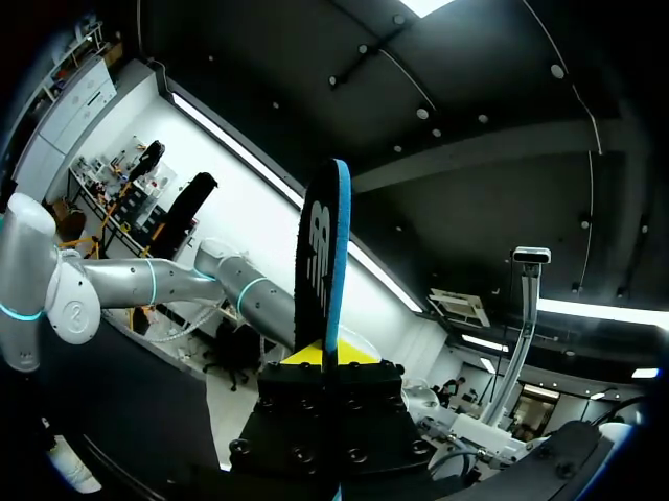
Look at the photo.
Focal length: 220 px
**What's the depth of the spot at x=214, y=321 in this frame, in meters?**
About 2.65 meters

**closer one? the spot at x=205, y=364 / the spot at x=479, y=399**
The spot at x=205, y=364

**7 meters — is the spot at x=279, y=189 closer than that to the camera? Reply YES or NO.**
YES

**Camera distance of the spot at x=512, y=198, in meters?**
About 1.73 meters

**Say the depth of the spot at x=244, y=386. Give it in meters.**
About 2.29 meters

**Length of the straight line joining the spot at x=496, y=304 and the spot at x=205, y=364, in meters?**
About 4.68 meters

**how far between the spot at x=214, y=321 and the spot at x=479, y=399
Give it in meters.**
About 6.18 meters

**What's the distance to the spot at x=496, y=304 from the camera position, in meters?**
About 3.18 meters

